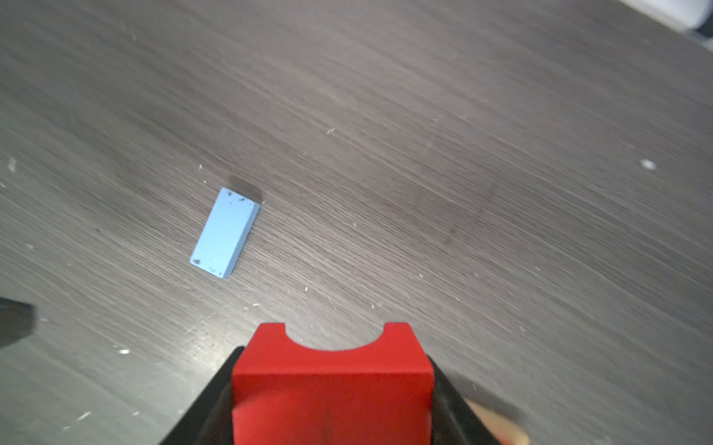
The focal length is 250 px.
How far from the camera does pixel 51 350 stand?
20.8 centimetres

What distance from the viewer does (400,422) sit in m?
0.072

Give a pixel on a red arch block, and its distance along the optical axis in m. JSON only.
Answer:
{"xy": [331, 385], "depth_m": 0.072}

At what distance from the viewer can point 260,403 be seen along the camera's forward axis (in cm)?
7.2

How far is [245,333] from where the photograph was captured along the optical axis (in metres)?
0.204

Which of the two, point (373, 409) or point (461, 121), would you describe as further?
point (461, 121)

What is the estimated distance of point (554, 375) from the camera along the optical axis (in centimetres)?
19.7

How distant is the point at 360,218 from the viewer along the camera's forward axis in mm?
205

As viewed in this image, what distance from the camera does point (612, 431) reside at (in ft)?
0.636

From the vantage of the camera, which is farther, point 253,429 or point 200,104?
point 200,104

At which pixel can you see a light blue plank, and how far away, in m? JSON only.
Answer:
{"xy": [225, 231], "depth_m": 0.194}

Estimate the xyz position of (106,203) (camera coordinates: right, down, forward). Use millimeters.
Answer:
(-201, -16, 212)

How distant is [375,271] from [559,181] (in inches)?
6.47

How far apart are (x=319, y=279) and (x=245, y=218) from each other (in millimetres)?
74

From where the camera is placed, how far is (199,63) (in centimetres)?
21.4

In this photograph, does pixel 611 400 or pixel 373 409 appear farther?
pixel 611 400

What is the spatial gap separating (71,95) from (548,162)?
1.335ft

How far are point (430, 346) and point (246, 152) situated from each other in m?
0.212

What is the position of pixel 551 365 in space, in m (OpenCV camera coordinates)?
(0.164, 0.105, 0.197)
